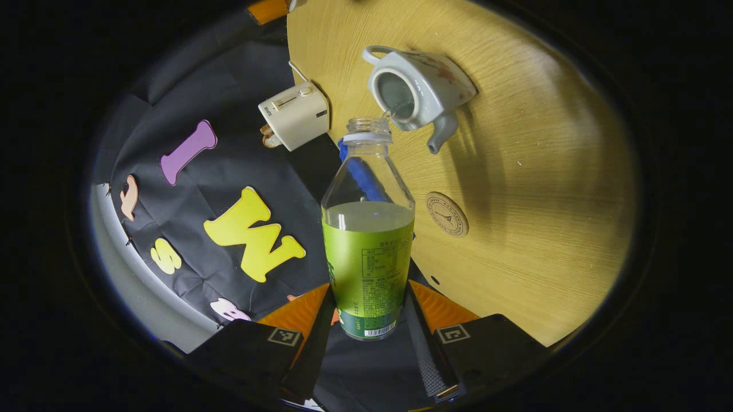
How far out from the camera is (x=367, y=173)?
10.0 cm

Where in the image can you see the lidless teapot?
[415, 91]

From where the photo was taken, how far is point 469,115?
0.396ft

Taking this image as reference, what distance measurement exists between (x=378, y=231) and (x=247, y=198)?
1.934ft

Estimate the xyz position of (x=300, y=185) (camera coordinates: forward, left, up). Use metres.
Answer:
(0.551, 0.210, 0.091)

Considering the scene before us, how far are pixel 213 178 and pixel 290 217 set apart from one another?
1.129 ft

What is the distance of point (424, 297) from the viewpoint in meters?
0.107

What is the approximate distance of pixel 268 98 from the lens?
0.474 m

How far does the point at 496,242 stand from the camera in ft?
0.647

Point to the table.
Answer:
(532,189)

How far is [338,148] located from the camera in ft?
1.854

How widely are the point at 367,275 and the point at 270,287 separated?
27.64 inches

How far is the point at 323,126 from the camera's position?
0.426m

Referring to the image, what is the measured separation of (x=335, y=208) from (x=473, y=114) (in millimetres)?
143

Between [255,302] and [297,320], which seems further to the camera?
[255,302]

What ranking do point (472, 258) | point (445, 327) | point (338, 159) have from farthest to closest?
point (338, 159) > point (472, 258) > point (445, 327)

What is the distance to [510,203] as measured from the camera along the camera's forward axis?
14.3 cm

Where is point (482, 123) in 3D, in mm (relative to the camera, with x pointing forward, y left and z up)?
(116, -98, 83)

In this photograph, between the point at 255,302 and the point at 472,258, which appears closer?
the point at 472,258

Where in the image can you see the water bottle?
(368, 252)
